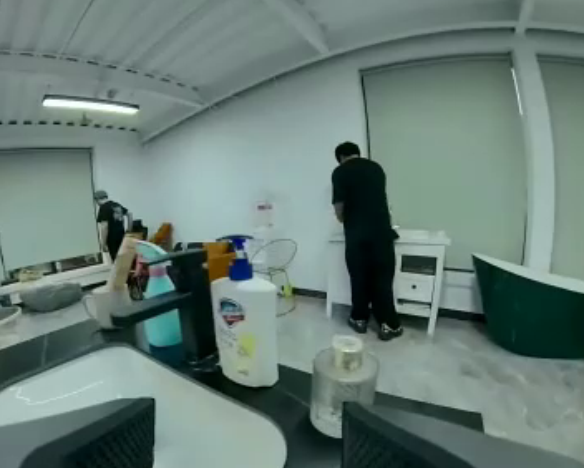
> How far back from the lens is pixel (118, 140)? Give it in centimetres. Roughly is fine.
The depth is 412 cm.
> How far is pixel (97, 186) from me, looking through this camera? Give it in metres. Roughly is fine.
The camera is 3.78 m from pixel (97, 186).
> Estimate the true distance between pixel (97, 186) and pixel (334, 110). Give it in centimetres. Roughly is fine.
The distance is about 410 cm.
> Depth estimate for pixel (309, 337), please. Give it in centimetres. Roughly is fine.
Estimated at 194 cm.
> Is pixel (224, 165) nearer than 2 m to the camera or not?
no
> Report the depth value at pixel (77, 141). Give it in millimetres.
Around 3434 mm.
